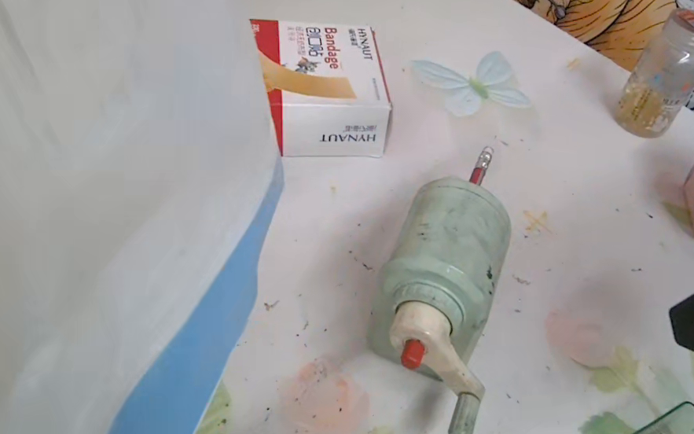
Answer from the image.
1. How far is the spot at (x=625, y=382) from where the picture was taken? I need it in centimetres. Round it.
30
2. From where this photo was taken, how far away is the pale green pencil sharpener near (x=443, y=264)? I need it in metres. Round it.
0.23
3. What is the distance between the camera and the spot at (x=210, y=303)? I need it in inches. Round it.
7
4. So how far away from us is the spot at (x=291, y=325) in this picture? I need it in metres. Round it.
0.31
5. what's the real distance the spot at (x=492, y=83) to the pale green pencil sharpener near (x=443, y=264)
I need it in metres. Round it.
0.31
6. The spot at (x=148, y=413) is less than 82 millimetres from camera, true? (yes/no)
No.
